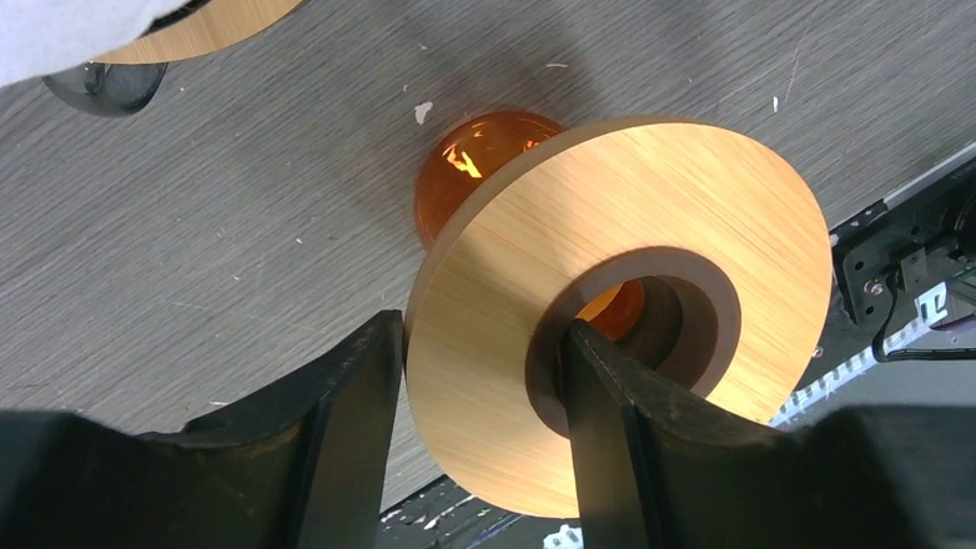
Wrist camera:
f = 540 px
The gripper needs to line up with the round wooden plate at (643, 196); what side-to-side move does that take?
right by 38 millimetres

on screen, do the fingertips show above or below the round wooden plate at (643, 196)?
below

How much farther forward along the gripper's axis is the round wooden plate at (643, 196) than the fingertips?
approx. 7 millimetres

